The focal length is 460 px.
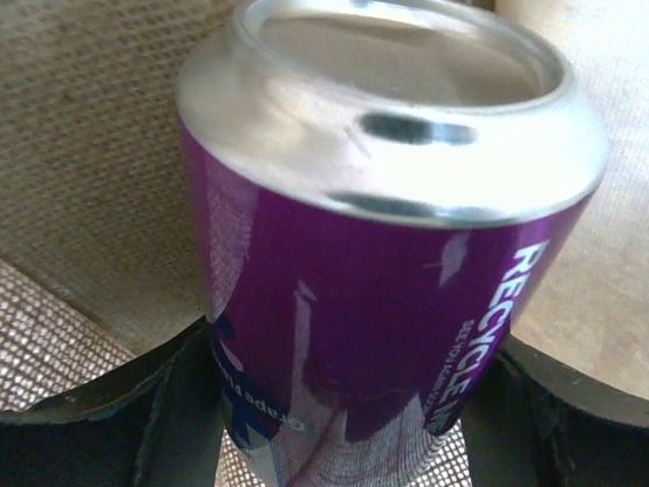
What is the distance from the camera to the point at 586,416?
6.1cm

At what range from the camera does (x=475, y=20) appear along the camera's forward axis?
0.096 meters

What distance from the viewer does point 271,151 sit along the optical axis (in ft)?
0.206

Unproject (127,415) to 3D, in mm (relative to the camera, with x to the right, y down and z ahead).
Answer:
(-31, 27, 73)

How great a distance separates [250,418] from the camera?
0.103 meters

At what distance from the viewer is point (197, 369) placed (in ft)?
0.347

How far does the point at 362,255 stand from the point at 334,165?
0.013 m

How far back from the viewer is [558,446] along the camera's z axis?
0.069 m

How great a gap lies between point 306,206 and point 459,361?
0.046 m

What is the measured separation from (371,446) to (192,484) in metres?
0.041

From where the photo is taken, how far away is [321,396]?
0.290 ft

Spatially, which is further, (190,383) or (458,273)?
(190,383)

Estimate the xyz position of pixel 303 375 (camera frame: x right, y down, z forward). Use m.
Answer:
(-0.004, 0.025, 0.085)

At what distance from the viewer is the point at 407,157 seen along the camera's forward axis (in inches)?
2.41

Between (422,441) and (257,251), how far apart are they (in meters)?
0.067

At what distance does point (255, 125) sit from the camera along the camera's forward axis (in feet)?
0.213

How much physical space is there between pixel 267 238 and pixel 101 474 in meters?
0.041

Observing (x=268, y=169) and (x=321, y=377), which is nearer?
(x=268, y=169)

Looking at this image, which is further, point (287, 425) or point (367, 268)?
point (287, 425)

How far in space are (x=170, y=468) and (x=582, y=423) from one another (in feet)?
0.244

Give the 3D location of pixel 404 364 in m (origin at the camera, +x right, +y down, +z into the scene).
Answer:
(0.015, 0.022, 0.082)
